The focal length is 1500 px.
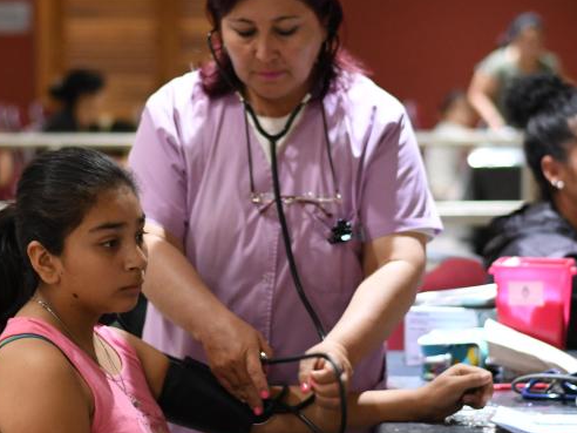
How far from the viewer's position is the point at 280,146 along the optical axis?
7.53 ft

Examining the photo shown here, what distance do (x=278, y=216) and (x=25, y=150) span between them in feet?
21.5

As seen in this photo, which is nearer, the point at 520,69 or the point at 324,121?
the point at 324,121

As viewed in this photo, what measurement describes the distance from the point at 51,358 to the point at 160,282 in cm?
43

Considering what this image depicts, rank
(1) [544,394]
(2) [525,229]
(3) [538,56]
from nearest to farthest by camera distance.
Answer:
(1) [544,394], (2) [525,229], (3) [538,56]

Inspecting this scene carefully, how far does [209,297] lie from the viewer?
7.11ft

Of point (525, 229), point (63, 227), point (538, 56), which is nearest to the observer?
point (63, 227)

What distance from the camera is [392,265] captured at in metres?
2.23

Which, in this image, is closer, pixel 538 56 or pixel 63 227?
pixel 63 227

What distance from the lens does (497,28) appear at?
11.9m

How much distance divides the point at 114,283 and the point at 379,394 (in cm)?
49

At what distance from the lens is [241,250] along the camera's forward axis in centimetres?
228

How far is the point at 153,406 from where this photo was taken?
2045mm

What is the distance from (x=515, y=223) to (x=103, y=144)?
277 centimetres

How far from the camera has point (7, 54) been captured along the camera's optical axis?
40.7 feet

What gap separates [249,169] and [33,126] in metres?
9.37

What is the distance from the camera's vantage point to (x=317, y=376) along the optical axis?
80.6 inches

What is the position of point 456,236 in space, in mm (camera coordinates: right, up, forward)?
(734, -87, 6581)

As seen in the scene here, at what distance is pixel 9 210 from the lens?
198 centimetres

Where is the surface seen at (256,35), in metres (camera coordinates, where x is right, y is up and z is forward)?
(-0.05, 0.26, 2.20)

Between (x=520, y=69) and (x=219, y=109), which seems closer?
(x=219, y=109)

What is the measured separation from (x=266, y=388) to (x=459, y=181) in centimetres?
634

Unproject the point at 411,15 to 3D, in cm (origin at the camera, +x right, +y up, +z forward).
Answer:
(99, 161, 1211)
